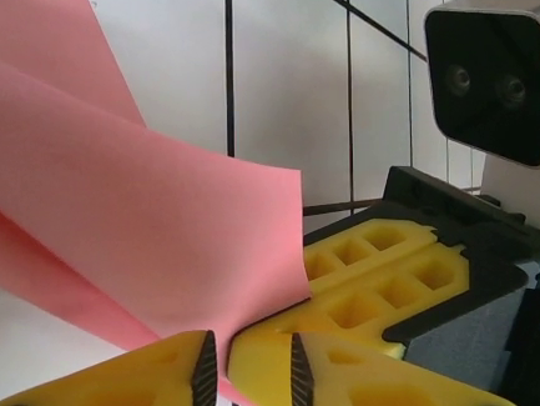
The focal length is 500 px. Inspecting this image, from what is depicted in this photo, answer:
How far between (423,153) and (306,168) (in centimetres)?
18.0

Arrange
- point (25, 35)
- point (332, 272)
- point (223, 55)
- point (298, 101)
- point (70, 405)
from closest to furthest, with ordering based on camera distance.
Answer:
point (70, 405) → point (25, 35) → point (332, 272) → point (223, 55) → point (298, 101)

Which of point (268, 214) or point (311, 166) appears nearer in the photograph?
point (268, 214)

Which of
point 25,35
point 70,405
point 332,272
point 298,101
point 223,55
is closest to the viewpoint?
point 70,405

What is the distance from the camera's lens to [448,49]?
138mm

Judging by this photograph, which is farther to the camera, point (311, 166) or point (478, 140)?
point (311, 166)

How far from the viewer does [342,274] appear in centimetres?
13.1

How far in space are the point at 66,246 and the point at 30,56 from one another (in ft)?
0.139

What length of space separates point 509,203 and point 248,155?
8.7 cm

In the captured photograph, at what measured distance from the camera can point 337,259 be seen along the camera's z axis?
0.452 feet

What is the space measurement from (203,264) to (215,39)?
0.271 ft

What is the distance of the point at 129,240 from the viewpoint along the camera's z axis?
0.329 feet

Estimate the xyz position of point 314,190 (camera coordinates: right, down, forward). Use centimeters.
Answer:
(1.9, -0.6, 21.6)

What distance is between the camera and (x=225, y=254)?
107 millimetres

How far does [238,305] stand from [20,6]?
0.081 meters

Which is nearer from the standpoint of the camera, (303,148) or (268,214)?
(268,214)

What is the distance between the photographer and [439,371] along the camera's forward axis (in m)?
0.119

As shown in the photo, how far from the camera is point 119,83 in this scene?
0.124 meters

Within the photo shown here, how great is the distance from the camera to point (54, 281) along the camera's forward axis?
10.6cm

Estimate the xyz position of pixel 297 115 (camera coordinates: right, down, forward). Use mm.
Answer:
(11, -36, 202)

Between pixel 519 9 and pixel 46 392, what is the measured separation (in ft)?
0.406

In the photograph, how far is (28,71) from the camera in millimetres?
102

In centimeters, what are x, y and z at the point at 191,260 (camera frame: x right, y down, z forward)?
(-1.7, 1.2, 10.5)
